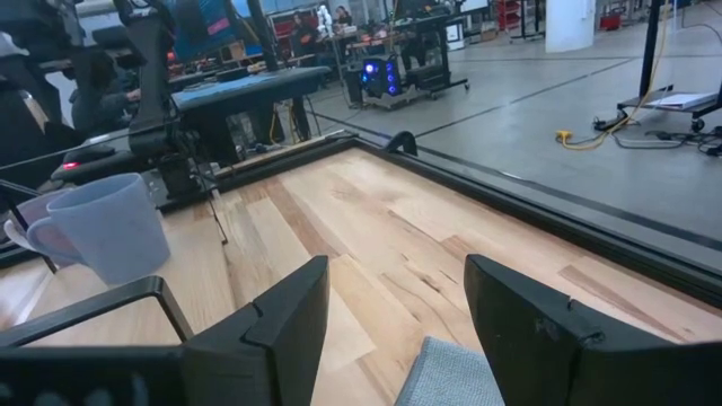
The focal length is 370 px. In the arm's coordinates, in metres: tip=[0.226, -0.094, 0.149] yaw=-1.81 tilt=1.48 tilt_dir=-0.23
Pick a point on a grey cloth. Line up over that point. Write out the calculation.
Grey cloth: pixel (449, 381)
Going straight down, the gripper lands: below the image
Gap right in the image ≈ 0.025 m
Gap up in the image ≈ 0.080 m
Image right, in the arm's axes = (cos(yaw), sin(yaw)) = (cos(-1.81), sin(-1.81)) = (-0.237, -0.972)
Image up, in the arm's axes = (-sin(yaw), cos(yaw)) = (0.972, -0.237)
Move = gap right · image right + gap up · image up = 0.025 · (-0.237, -0.972) + 0.080 · (0.972, -0.237) = (0.072, -0.043) m
Goal = tip + move = (0.226, -0.094) + (0.072, -0.043) = (0.298, -0.137) m
Length of the move = √(0.072² + (-0.043)²) = 0.084 m
Lined up to begin with (within 0.02 m)? 0.084 ≥ 0.02, so no
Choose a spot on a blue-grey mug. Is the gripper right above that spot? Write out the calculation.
Blue-grey mug: pixel (104, 214)
Going straight down, the gripper lands: below the image
Gap right in the image ≈ -0.277 m
Gap up in the image ≈ 0.228 m
Image right, in the arm's axes = (cos(yaw), sin(yaw)) = (cos(-1.81), sin(-1.81)) = (-0.237, -0.972)
Image up, in the arm's axes = (-sin(yaw), cos(yaw)) = (0.972, -0.237)
Move = gap right · image right + gap up · image up = -0.277 · (-0.237, -0.972) + 0.228 · (0.972, -0.237) = (0.287, 0.215) m
Goal = tip + move = (0.226, -0.094) + (0.287, 0.215) = (0.513, 0.121) m
Length of the move = √(0.287² + 0.215²) = 0.359 m
Lined up (within 0.02 m)? 0.359 ≥ 0.02, so no
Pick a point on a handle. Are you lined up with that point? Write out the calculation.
Handle: pixel (41, 247)
Going straight down, the gripper lands: below the image
Gap right in the image ≈ -0.355 m
Gap up in the image ≈ 0.224 m
Image right, in the arm's axes = (cos(yaw), sin(yaw)) = (cos(-1.81), sin(-1.81)) = (-0.237, -0.972)
Image up, in the arm's axes = (-sin(yaw), cos(yaw)) = (0.972, -0.237)
Move = gap right · image right + gap up · image up = -0.355 · (-0.237, -0.972) + 0.224 · (0.972, -0.237) = (0.302, 0.292) m
Goal = tip + move = (0.226, -0.094) + (0.302, 0.292) = (0.528, 0.198) m
Length of the move = √(0.302² + 0.292²) = 0.420 m
Lined up (within 0.02 m)? 0.420 ≥ 0.02, so no
